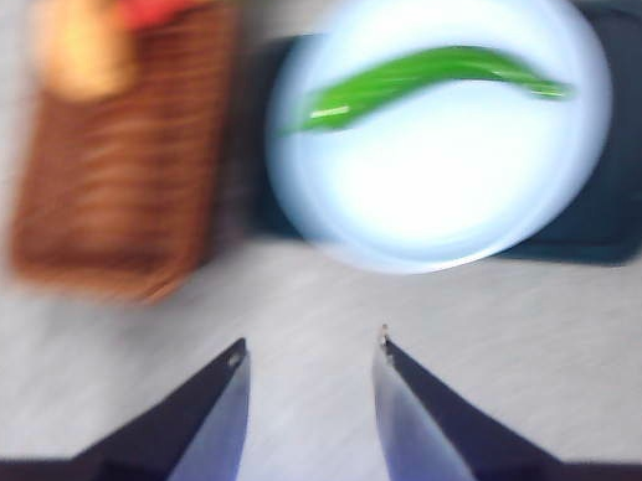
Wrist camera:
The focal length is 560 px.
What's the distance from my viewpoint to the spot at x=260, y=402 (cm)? 39.5 centimeters
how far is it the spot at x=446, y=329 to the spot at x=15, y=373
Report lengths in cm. 39.5 centimeters
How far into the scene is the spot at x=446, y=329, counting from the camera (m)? 0.351 meters
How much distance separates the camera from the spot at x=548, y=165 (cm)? 33.7 centimeters
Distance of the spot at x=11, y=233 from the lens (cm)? 46.0 centimeters
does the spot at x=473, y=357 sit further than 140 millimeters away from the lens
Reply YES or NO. YES
